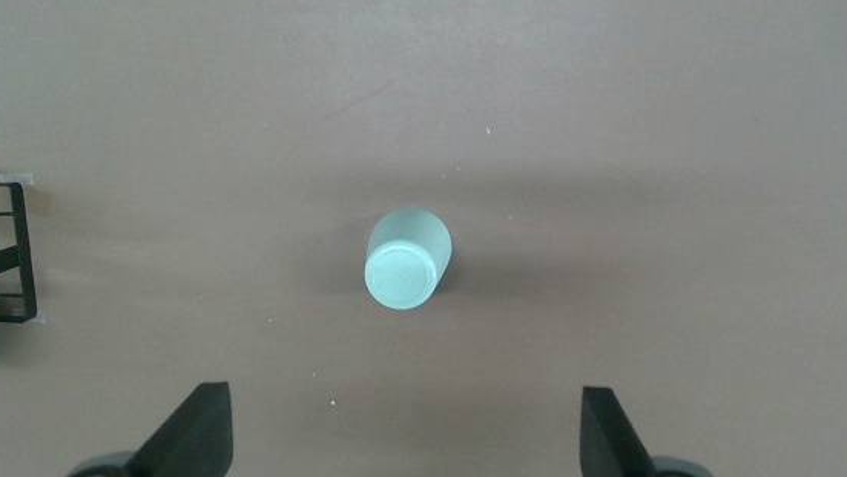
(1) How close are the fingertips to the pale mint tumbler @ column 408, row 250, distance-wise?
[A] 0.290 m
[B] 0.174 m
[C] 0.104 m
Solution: A
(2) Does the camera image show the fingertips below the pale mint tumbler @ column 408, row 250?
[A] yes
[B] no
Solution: A
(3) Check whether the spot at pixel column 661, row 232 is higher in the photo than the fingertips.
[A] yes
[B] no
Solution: A
